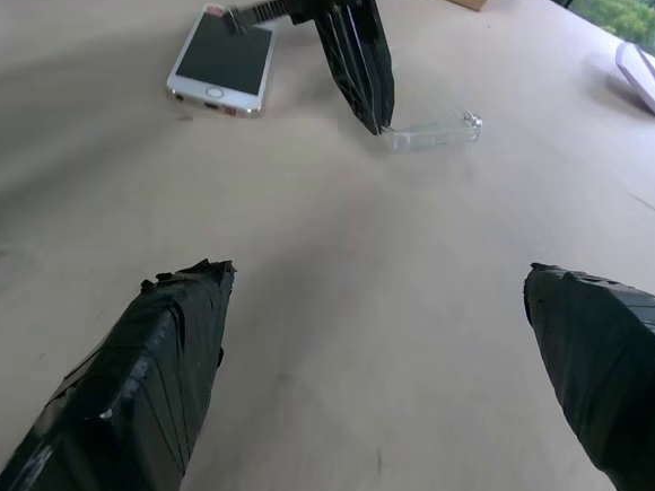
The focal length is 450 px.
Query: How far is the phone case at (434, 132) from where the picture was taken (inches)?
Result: 11.1 in
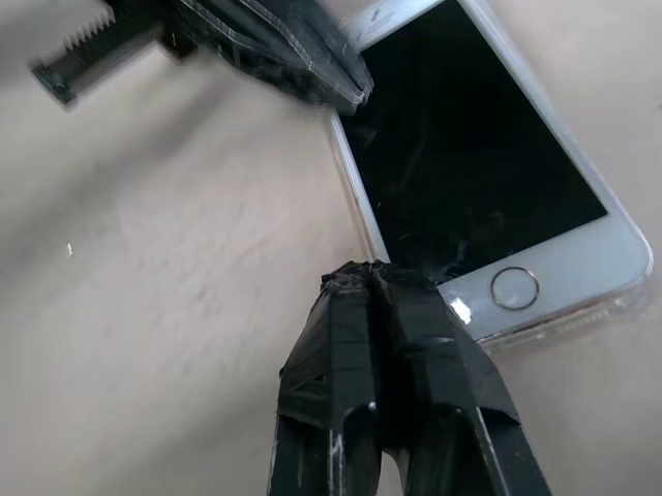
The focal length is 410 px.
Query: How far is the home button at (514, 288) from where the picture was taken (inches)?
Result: 3.6 in
